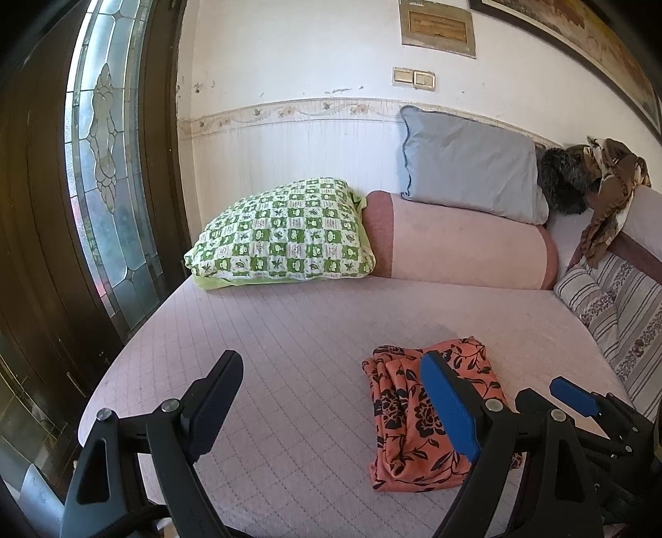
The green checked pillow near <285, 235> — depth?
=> 25.8 in
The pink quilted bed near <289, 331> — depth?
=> 21.6 in
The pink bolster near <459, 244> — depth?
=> 29.5 in
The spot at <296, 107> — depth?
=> 33.5 in
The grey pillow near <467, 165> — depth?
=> 29.4 in
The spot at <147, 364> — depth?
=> 16.6 in
